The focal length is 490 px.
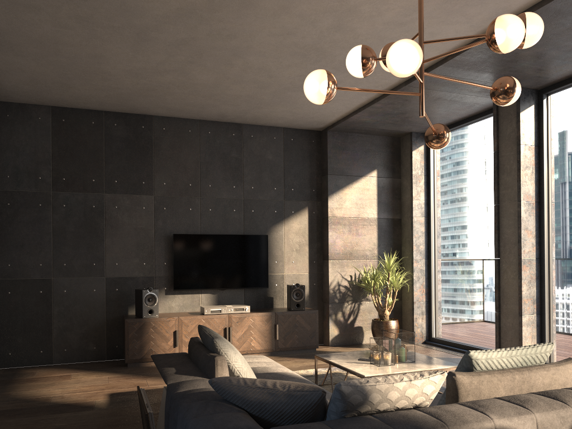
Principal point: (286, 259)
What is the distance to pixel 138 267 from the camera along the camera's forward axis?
6.16 meters

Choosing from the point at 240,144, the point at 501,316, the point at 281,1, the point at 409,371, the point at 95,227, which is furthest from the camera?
the point at 240,144

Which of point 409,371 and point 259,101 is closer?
point 409,371

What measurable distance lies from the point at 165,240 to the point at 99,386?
213 centimetres

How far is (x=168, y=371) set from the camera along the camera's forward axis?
2.81 m

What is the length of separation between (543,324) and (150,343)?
433 cm

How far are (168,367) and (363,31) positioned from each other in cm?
303

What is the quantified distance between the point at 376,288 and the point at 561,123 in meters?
2.91

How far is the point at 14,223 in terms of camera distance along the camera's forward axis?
568 cm

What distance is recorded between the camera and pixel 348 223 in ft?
22.9

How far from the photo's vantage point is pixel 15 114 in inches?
224

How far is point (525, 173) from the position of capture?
205 inches

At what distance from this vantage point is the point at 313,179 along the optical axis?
23.0ft

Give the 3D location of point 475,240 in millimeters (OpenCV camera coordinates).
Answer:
(2395, -244, 6247)

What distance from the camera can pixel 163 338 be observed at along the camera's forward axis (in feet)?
18.9

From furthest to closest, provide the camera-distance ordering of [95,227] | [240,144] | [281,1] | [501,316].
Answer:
[240,144], [95,227], [501,316], [281,1]

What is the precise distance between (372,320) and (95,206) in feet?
12.7

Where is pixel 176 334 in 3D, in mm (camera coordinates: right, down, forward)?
(-1288, 875, 5786)

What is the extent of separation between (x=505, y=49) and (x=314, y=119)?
406 cm

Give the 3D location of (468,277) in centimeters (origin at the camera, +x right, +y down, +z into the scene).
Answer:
(236, 23, 636)

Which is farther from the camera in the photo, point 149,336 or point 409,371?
point 149,336

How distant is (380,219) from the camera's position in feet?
23.5

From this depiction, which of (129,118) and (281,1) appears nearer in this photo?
(281,1)
